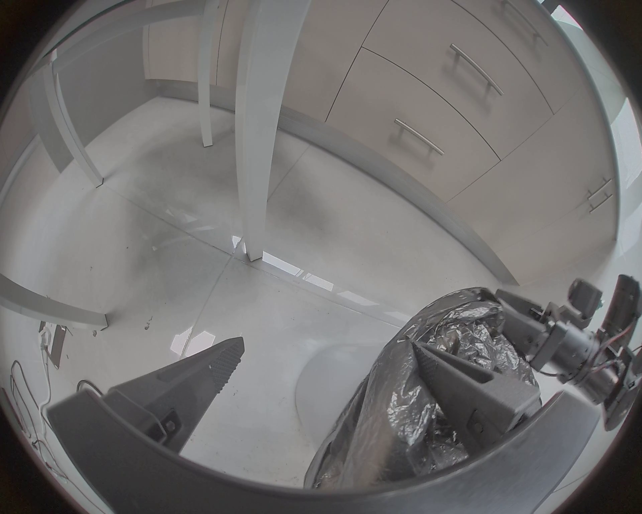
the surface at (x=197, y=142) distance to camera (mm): 370
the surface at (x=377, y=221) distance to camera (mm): 480
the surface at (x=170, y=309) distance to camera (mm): 230
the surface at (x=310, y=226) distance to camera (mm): 391
